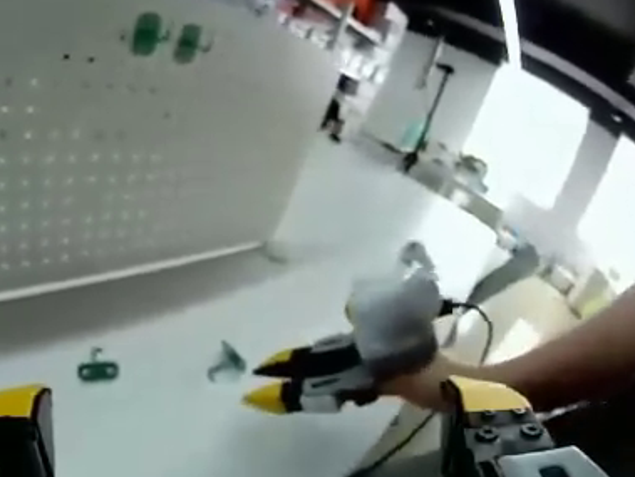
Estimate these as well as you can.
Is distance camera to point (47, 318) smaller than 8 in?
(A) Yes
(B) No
(B) No
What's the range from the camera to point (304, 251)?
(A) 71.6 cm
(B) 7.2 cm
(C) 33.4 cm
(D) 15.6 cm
(A) 71.6 cm
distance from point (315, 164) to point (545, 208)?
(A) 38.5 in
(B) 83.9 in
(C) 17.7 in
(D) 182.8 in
(D) 182.8 in
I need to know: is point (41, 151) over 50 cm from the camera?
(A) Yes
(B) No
(B) No
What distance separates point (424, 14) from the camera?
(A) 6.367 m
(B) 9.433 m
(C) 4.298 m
(C) 4.298 m
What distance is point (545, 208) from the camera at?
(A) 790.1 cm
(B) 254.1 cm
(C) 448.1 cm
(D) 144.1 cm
(C) 448.1 cm
